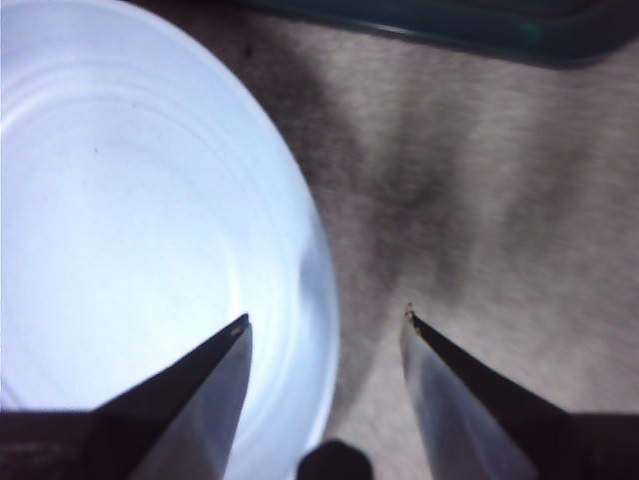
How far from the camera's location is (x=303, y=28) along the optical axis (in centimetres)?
14.2

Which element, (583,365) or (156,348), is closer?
(583,365)

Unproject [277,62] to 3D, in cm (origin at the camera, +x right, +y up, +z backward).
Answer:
(-1.6, 5.7, -14.6)

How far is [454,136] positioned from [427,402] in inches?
2.98

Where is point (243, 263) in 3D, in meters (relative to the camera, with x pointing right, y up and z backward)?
(-0.030, -0.009, -0.158)

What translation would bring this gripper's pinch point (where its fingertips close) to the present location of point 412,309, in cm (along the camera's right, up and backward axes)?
(2.6, 0.7, -2.1)

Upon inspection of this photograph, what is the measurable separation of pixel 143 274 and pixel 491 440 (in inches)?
5.35

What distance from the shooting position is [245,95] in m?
0.132

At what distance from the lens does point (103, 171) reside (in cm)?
16.9

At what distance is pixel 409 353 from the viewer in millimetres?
121

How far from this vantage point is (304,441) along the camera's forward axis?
0.476 ft

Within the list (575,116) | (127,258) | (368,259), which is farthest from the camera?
(127,258)

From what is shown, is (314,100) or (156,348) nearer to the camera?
(314,100)

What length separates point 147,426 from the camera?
0.228 feet

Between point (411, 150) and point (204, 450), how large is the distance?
0.323 feet

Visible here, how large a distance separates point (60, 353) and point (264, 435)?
0.307 feet

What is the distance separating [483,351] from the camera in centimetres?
14.1

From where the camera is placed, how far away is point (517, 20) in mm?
122

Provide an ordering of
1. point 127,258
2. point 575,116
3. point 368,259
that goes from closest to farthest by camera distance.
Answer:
point 575,116 → point 368,259 → point 127,258

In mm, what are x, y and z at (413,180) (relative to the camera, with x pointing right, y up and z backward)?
(27, 18, -139)

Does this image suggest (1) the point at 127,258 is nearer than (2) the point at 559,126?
No

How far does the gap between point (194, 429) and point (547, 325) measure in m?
0.103

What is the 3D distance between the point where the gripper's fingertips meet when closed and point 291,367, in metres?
0.037

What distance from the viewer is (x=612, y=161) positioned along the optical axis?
0.409 feet

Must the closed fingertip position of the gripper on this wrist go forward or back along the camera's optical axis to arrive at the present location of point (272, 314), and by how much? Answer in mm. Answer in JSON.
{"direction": "forward", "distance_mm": 34}

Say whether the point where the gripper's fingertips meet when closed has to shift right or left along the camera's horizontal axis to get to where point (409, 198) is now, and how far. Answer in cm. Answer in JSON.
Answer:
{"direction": "right", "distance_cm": 2.5}

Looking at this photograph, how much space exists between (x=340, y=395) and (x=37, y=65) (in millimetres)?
166
